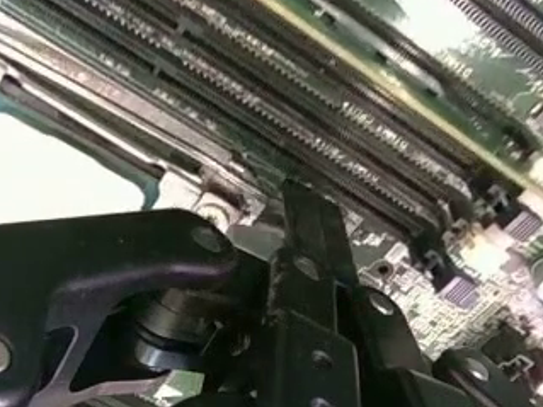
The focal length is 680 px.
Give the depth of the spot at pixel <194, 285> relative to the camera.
108 millimetres
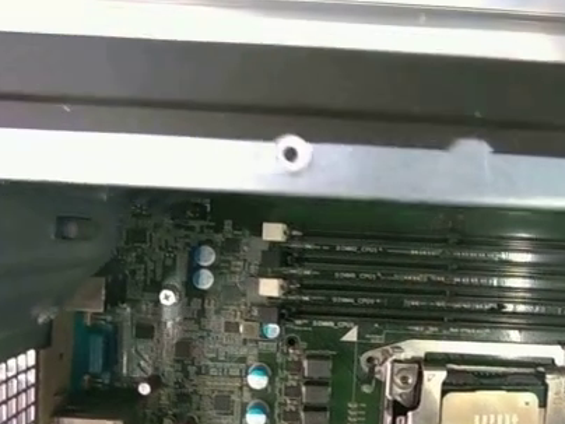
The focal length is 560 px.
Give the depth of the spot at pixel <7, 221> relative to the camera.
111 millimetres
